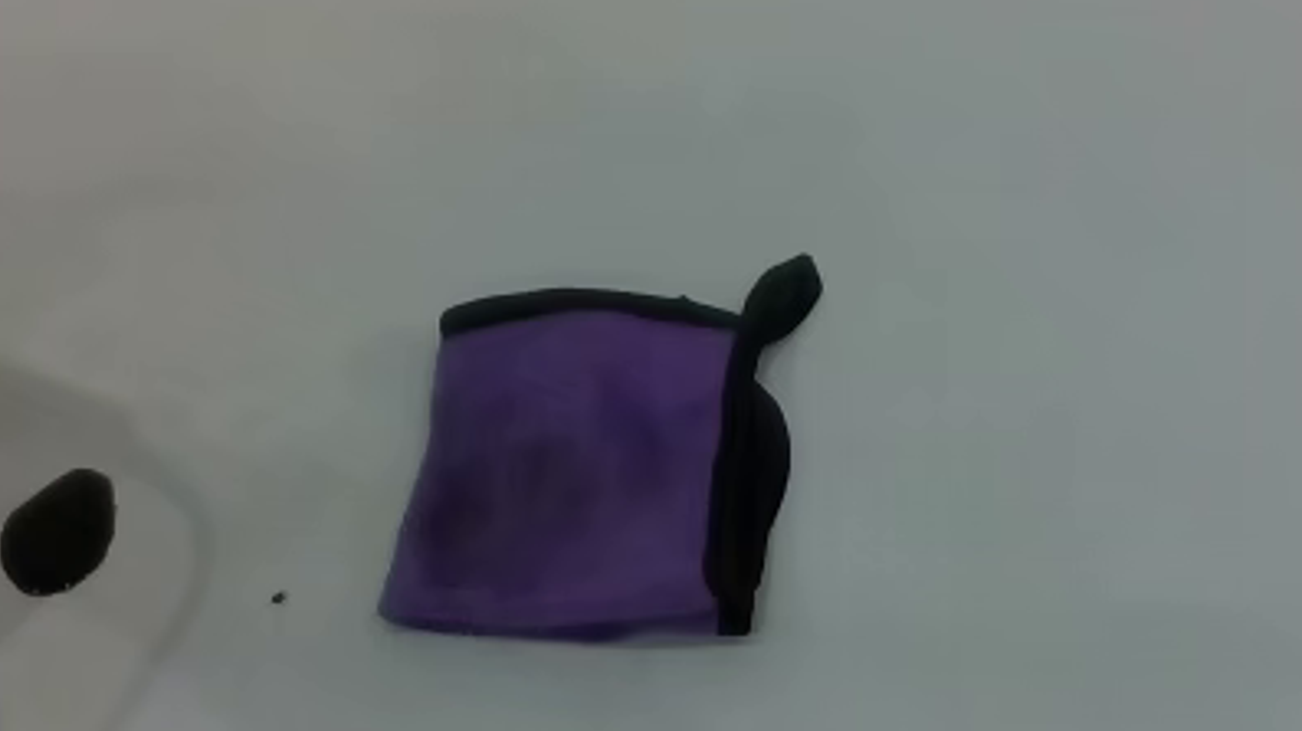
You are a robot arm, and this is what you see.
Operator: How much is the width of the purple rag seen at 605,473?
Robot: The purple rag seen at 605,473: about 11.4 cm.
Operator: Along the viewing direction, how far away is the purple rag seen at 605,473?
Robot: Approximately 60.4 cm.
